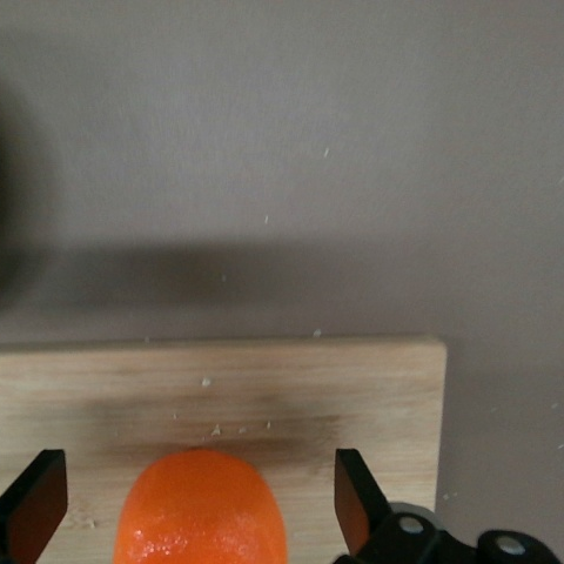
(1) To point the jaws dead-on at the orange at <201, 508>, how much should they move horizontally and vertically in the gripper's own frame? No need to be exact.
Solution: Left: 0 inches / down: 1 inch
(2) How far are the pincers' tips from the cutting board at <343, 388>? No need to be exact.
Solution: Around 3 inches
